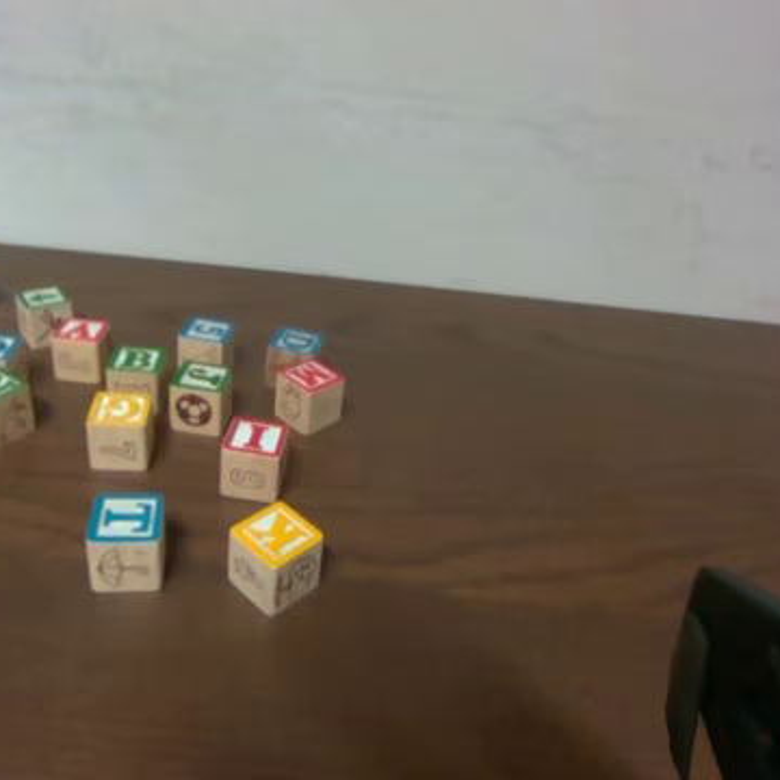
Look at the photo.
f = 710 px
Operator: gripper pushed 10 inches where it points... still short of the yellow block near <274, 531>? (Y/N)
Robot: N
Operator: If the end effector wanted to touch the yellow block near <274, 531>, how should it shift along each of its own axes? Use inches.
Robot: left by 0.7 inches / down by 4.4 inches / forward by 7.1 inches
